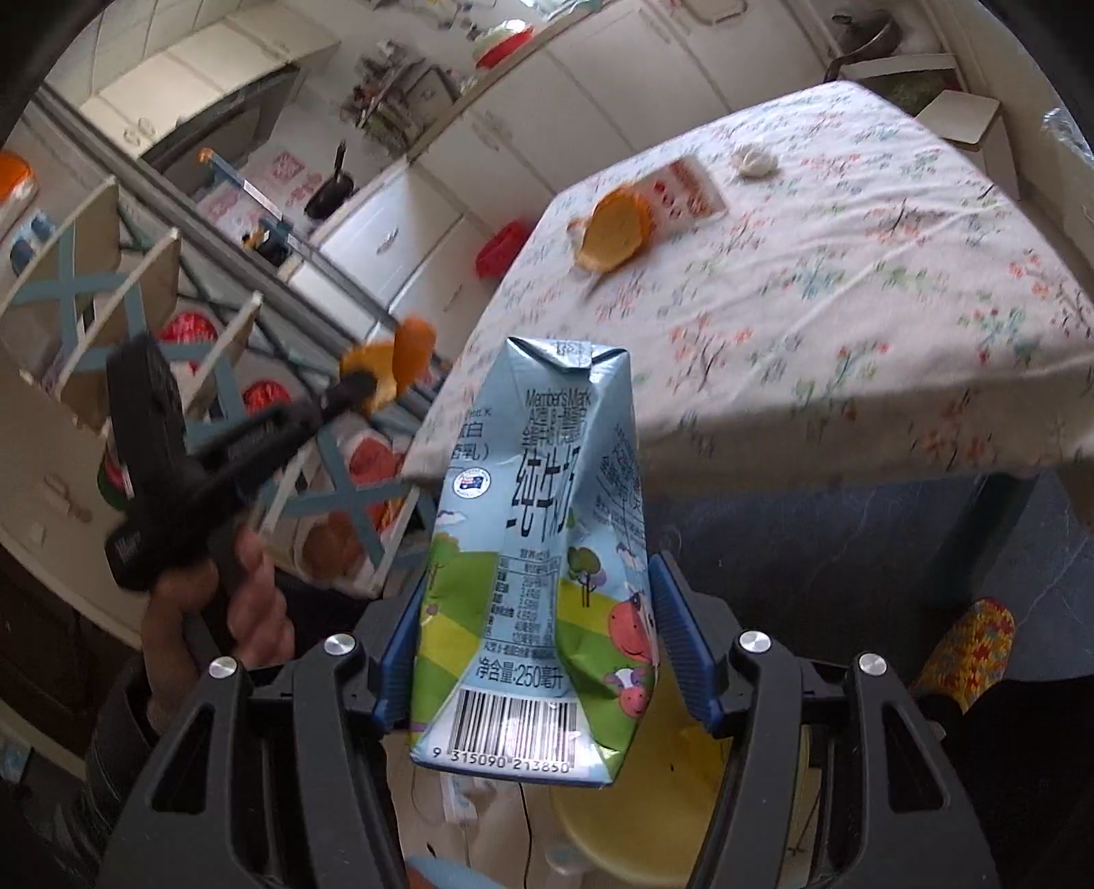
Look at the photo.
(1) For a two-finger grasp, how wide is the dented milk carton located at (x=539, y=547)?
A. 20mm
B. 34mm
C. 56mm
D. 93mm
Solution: C
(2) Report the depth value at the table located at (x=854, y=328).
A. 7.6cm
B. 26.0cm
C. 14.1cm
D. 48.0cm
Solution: C
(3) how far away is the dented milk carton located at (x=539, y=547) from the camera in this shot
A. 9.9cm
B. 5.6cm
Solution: A
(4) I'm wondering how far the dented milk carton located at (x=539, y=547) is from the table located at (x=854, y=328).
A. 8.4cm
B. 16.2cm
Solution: B
